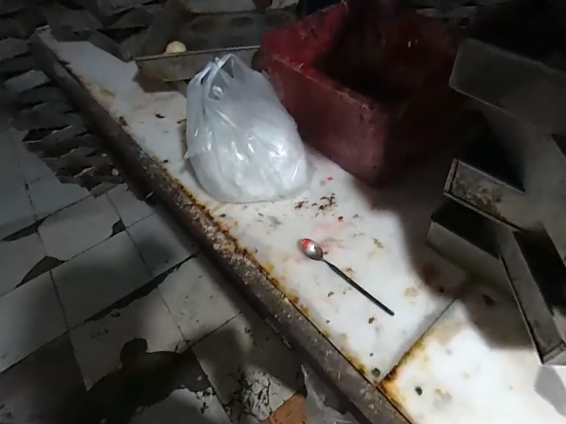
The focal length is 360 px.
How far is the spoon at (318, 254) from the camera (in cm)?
56.3
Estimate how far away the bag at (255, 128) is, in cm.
63.7
